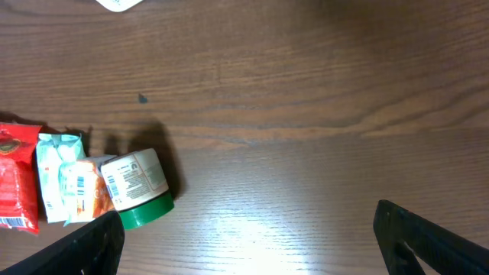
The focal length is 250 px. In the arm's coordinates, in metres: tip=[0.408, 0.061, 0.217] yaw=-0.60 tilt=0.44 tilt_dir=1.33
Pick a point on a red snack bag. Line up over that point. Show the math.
Red snack bag: pixel (17, 134)
Going straight down, the gripper lands at: (271, 161)
Offset right in the picture ≈ -0.364 m
Offset up in the picture ≈ 0.031 m
Picture right, in the arm's axes = (cos(yaw), sin(yaw)) = (cos(-0.60), sin(-0.60)) = (0.825, -0.565)
Picture up, in the arm's axes = (-sin(yaw), cos(yaw)) = (0.565, 0.825)
Move = offset right × picture right + offset up × picture up = -0.364 × (0.825, -0.565) + 0.031 × (0.565, 0.825) = (-0.283, 0.231) m
Goal = tip + move = (0.408, 0.061) + (-0.283, 0.231) = (0.125, 0.292) m
Distance to move = √((-0.283)² + 0.231²) = 0.365 m
Lined up before moving (within 0.02 m)? 0.365 ≥ 0.02, so no
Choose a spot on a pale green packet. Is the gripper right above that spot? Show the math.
Pale green packet: pixel (59, 147)
Going straight down, the gripper lands at: (271, 161)
Offset right in the picture ≈ -0.290 m
Offset up in the picture ≈ 0.013 m
Picture right, in the arm's axes = (cos(yaw), sin(yaw)) = (cos(-0.60), sin(-0.60)) = (0.825, -0.565)
Picture up, in the arm's axes = (-sin(yaw), cos(yaw)) = (0.565, 0.825)
Move = offset right × picture right + offset up × picture up = -0.290 × (0.825, -0.565) + 0.013 × (0.565, 0.825) = (-0.232, 0.175) m
Goal = tip + move = (0.408, 0.061) + (-0.232, 0.175) = (0.176, 0.236) m
Distance to move = √((-0.232)² + 0.175²) = 0.291 m
Lined up (within 0.02 m)? 0.291 ≥ 0.02, so no
